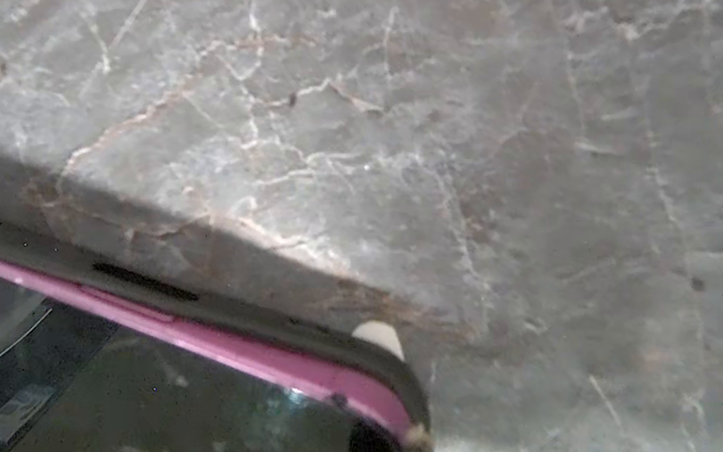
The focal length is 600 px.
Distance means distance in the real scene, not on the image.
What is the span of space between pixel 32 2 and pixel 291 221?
2.19 inches

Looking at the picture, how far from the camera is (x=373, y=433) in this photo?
0.103 meters

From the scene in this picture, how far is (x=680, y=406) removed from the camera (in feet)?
0.333

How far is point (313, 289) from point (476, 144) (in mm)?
37

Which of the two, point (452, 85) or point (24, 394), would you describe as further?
point (24, 394)

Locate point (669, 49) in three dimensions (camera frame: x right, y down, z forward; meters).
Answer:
(0.044, -0.024, 0.083)

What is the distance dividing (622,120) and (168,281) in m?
0.081

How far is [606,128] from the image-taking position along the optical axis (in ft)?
0.290

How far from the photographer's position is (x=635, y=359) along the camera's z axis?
0.329ft

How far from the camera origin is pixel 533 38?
0.281ft

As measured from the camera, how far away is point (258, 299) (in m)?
0.111

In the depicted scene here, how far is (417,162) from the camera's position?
9.6 cm

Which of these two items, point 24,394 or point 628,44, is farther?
point 24,394

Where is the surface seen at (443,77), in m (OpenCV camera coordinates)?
(0.013, -0.022, 0.090)

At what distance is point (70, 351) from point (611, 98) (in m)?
0.100

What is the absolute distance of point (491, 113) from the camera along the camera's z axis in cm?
9.1

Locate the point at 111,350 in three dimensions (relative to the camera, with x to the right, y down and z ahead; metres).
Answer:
(-0.044, 0.020, 0.112)

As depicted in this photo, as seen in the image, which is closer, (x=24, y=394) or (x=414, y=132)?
(x=414, y=132)

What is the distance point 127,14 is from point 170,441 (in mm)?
71

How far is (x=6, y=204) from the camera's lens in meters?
0.115
